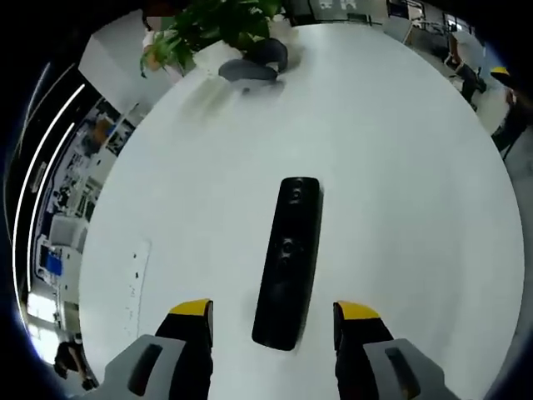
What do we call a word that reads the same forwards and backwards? A word that reads the same both ways is called a palindrome.
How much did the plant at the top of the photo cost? I can't tell the plant's price from a photo.
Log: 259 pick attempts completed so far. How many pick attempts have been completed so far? 259 pick attempts
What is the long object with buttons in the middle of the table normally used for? Controlling a device from a distance
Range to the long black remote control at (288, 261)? Somewhere near 13.6 cm.
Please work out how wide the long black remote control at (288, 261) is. About 4.1 cm across.
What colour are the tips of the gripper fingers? The tips of the gripper fingers are yellow.
